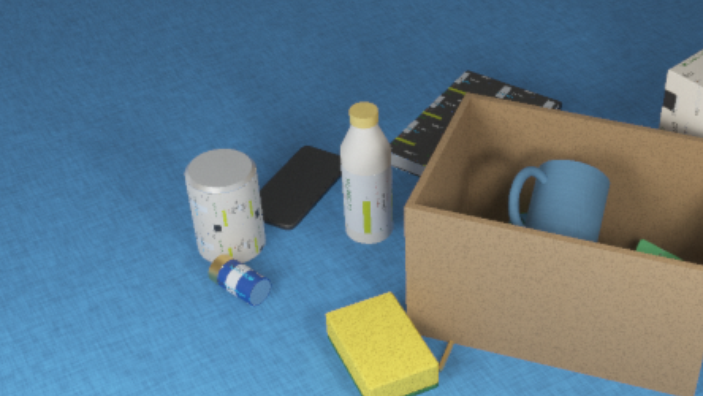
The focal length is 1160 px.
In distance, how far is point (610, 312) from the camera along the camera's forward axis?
107.6 centimetres

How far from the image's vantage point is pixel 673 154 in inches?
46.09

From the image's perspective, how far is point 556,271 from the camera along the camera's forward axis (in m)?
1.069

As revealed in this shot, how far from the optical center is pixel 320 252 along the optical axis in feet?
4.266

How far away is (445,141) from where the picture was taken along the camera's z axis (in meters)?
1.166

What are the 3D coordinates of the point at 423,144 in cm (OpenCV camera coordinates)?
(8.8, -6.5, 141.2)

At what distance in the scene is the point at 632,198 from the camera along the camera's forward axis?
4.020 feet

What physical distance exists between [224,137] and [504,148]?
39.4 centimetres

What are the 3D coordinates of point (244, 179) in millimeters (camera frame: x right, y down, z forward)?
(-110, -18, 1230)

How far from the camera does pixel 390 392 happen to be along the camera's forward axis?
1.110m

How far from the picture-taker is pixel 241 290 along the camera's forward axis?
1226 millimetres

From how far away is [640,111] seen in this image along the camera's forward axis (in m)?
1.483

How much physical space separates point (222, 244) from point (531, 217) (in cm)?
33.9

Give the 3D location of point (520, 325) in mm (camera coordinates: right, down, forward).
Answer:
(166, 126, 1131)
